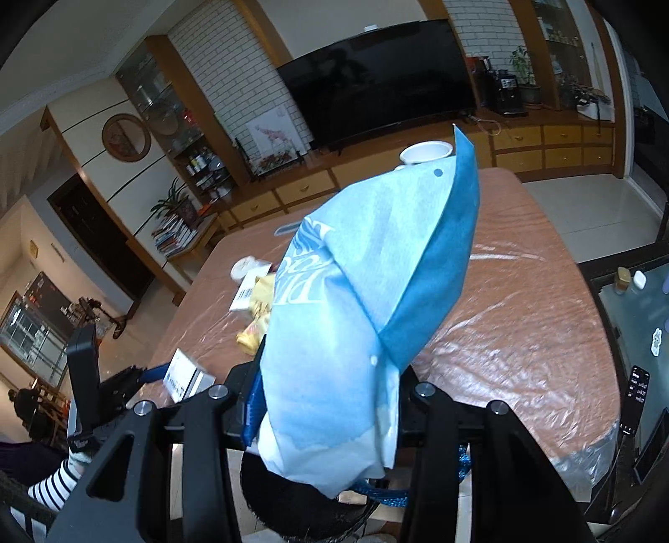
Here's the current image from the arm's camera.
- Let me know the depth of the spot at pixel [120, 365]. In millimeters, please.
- 2078 millimeters
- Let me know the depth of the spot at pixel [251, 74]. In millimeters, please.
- 1572 millimeters
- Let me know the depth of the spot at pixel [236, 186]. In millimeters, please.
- 2287 millimeters
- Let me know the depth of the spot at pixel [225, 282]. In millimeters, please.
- 468 millimeters
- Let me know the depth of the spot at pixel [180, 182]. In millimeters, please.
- 2032 millimeters
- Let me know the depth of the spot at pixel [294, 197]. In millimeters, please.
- 1861 millimeters
